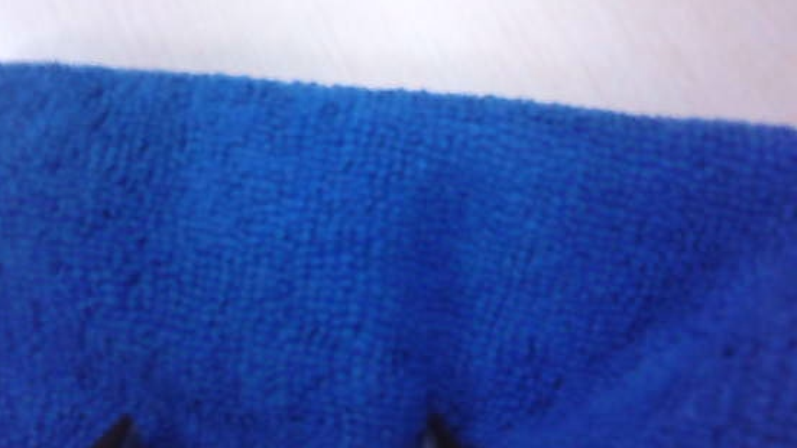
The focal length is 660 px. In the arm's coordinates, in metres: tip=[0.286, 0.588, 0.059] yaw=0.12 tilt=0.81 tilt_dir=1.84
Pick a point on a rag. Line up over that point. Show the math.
Rag: pixel (334, 259)
Spot straight below the gripper: (288, 420)
Gap right in the image ~ 0.008 m
Gap up in the image ~ 0.023 m
Image right, in the arm's axes = (cos(yaw), sin(yaw)) = (cos(0.12), sin(0.12)) = (0.993, 0.120)
Image up, in the arm's axes = (-sin(yaw), cos(yaw)) = (-0.120, 0.993)
Move = gap right * image right + gap up * image up = 0.008 * (0.993, 0.120) + 0.023 * (-0.120, 0.993) = (0.005, 0.024) m
Goal = tip + move = (0.286, 0.588) + (0.005, 0.024) = (0.291, 0.612) m
Distance to move = sqrt(0.005**2 + 0.024**2) = 0.025 m
Lined up before moving (within 0.02 m)? 0.025 >= 0.02, so no
